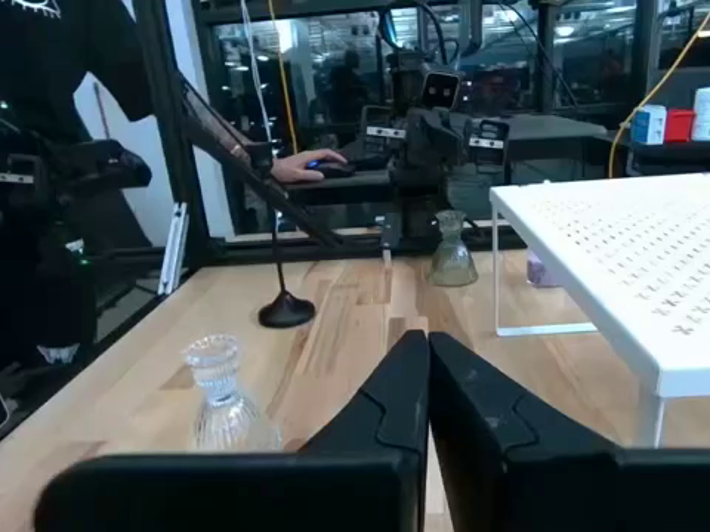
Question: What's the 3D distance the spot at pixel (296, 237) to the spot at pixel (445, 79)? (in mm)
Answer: 390 mm.

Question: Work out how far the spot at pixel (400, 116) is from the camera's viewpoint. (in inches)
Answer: 22.5 in.

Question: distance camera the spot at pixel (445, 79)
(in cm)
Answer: 56.8 cm.

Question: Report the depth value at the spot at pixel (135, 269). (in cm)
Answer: 83.2 cm.

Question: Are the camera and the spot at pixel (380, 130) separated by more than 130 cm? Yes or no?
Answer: No.

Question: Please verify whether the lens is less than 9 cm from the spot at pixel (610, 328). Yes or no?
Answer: No.

